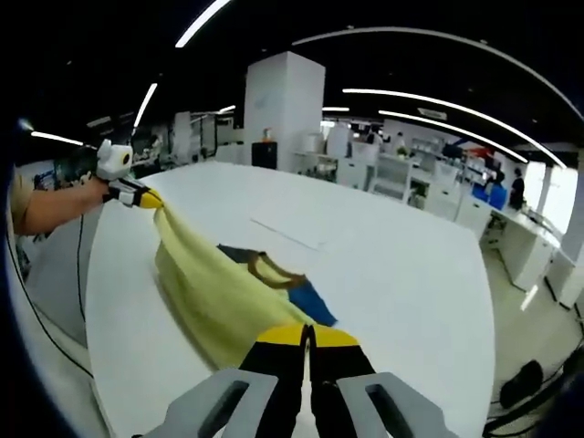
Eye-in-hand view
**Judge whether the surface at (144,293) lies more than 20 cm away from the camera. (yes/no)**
Yes.

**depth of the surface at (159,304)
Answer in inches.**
10.6

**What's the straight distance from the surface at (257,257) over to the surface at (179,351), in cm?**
25.8

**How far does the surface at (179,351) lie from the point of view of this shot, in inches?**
8.0

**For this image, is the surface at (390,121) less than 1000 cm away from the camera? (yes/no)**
Yes.

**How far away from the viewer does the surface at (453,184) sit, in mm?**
1587

